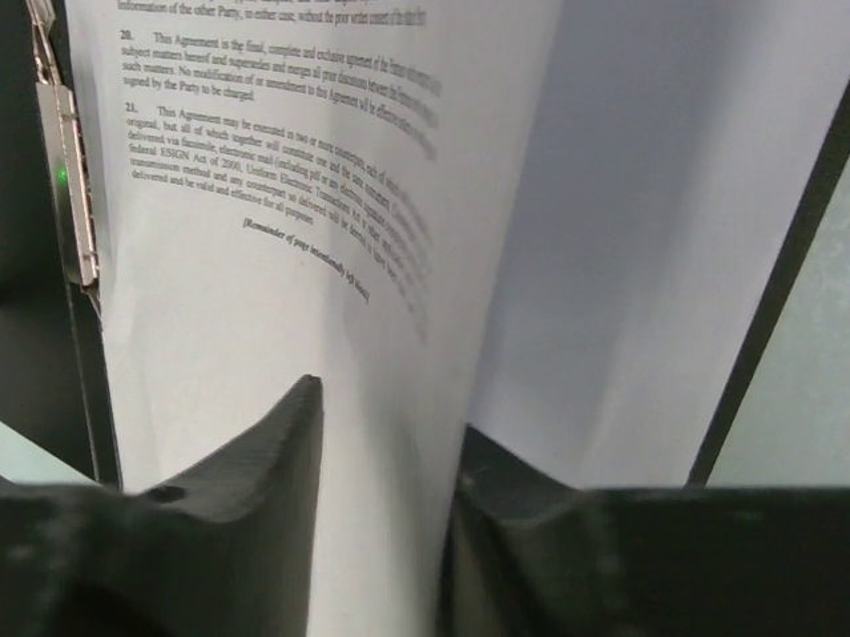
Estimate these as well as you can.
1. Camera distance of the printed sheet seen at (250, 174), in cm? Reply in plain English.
The depth of the printed sheet seen at (250, 174) is 17.6 cm.
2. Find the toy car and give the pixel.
This photo doesn't show any toy car.
